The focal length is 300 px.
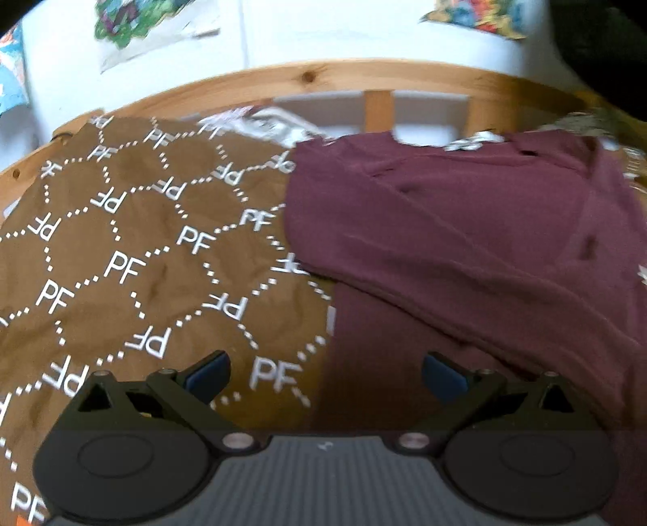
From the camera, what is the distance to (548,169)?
294 mm

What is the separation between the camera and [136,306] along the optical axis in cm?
20.6

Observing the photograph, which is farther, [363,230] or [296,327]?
[363,230]

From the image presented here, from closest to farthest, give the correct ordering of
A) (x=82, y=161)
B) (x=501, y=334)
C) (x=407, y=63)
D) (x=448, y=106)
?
(x=501, y=334) < (x=82, y=161) < (x=407, y=63) < (x=448, y=106)

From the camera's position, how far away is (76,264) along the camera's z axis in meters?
0.191

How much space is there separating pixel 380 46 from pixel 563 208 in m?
0.392

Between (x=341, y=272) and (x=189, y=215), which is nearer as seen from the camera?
(x=341, y=272)

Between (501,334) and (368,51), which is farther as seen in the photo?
(368,51)

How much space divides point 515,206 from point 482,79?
0.290m

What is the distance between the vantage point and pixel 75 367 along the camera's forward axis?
0.496ft

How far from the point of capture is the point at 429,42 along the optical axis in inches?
15.24

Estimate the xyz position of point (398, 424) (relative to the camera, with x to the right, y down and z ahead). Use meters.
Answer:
(0.044, 0.089, 0.167)

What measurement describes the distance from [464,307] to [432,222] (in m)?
0.091

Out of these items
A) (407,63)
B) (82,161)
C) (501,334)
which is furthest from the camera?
(407,63)

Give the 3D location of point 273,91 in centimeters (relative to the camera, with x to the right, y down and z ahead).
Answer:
(-8.2, -29.0, 39.0)

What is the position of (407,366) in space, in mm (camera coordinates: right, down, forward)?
(55, 58, 194)

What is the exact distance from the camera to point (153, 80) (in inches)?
15.19

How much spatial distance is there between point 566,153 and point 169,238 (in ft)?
1.685

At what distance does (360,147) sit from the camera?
0.378 metres

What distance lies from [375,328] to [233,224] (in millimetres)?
176

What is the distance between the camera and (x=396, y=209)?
27.0 cm

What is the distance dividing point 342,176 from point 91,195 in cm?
26.1

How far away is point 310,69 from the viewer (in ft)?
1.221
